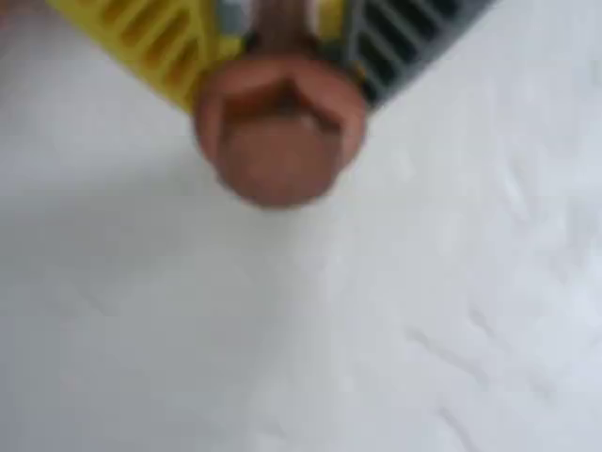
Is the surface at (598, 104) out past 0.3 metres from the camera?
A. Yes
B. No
B.
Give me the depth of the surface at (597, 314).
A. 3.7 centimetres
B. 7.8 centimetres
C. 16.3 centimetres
C.
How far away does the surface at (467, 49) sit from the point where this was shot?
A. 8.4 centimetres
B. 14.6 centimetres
B.
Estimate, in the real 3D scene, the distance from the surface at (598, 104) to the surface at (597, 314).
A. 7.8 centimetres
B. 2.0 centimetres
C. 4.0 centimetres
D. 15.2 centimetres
A.
